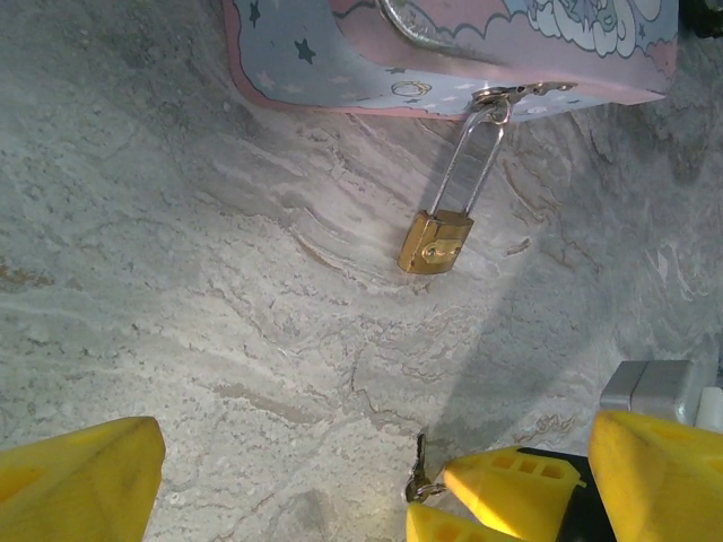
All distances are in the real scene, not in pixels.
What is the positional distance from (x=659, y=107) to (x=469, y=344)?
29.6 centimetres

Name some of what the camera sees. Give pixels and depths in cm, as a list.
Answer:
- padlock [435,239]: 18.2 cm
- pastel tin [306,68]: 11.9 cm

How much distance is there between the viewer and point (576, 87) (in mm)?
149

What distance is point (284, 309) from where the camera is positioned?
6.33 inches

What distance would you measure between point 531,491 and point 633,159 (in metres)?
0.284

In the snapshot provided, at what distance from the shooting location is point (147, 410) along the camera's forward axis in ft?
0.438

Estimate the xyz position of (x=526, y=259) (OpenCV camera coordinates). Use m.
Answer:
(0.099, -0.007, 0.260)

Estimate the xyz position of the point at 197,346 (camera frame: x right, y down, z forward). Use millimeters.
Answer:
(-52, 24, 142)

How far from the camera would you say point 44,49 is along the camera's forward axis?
11.1cm

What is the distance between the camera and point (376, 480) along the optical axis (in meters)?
0.197

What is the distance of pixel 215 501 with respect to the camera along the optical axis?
14.9 centimetres

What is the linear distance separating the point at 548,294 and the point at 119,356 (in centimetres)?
24.2

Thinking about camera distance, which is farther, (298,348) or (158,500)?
(298,348)

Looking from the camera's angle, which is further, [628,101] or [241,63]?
[628,101]

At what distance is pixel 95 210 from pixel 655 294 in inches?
17.18

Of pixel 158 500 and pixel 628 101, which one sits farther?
pixel 628 101

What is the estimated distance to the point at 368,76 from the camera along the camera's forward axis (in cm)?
11.8

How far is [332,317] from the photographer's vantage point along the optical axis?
0.175 m
